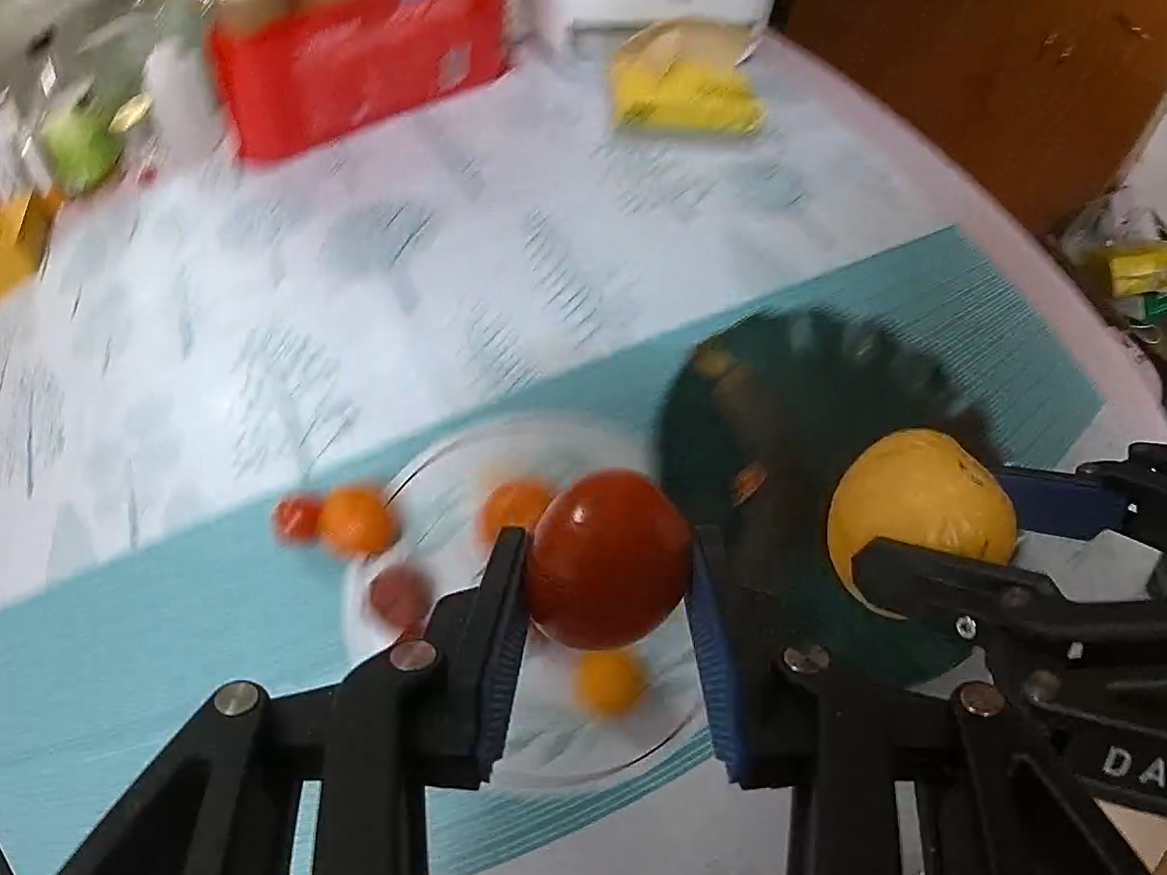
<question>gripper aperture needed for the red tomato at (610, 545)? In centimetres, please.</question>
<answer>I'd estimate 3.4 cm.</answer>
